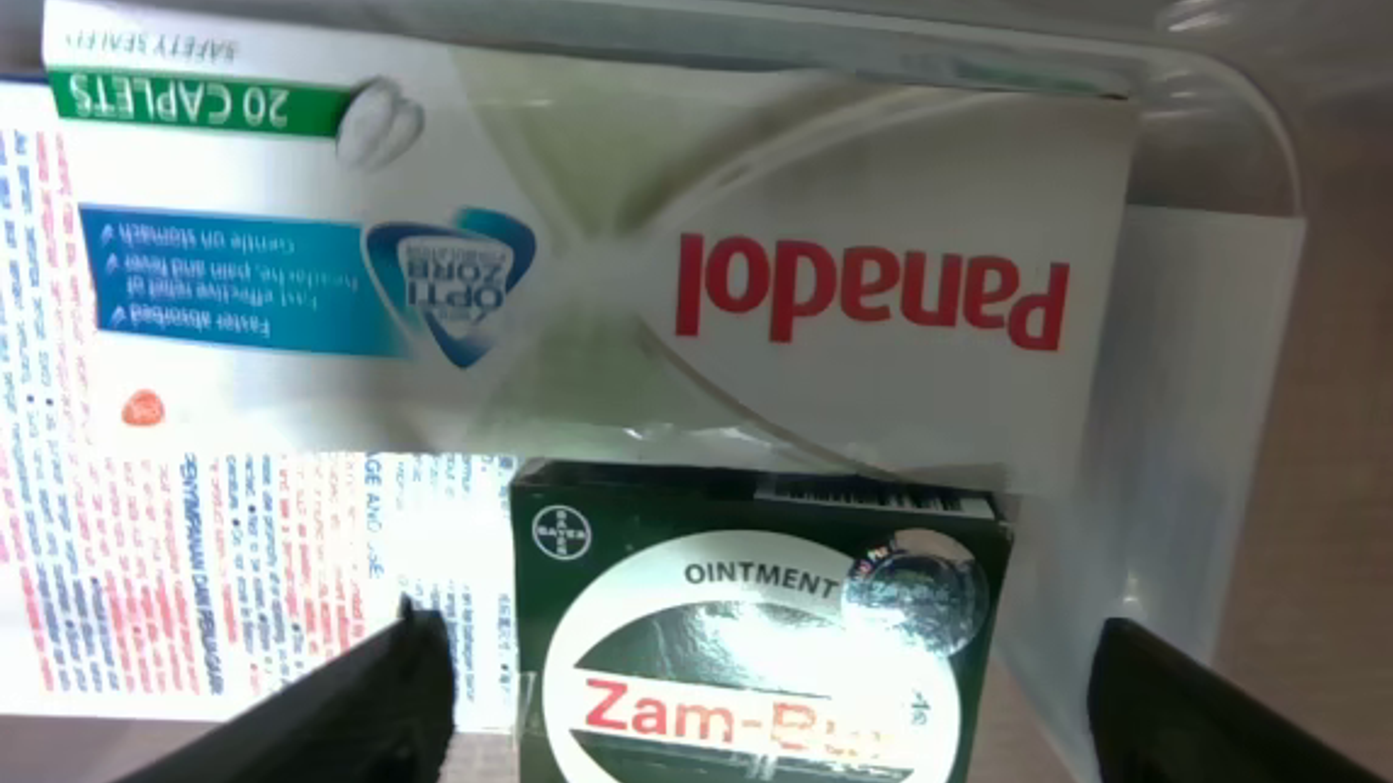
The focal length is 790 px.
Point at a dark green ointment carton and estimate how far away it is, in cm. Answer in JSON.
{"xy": [759, 609], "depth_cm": 10.4}
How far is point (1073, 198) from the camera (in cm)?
9.3
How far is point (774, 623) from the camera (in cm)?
10.5
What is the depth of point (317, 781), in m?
0.067
